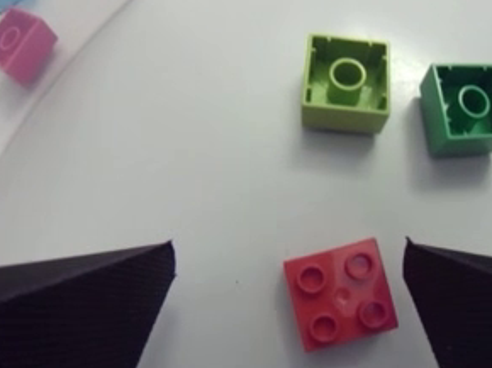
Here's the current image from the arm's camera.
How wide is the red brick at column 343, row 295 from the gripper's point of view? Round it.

roughly 0.03 metres

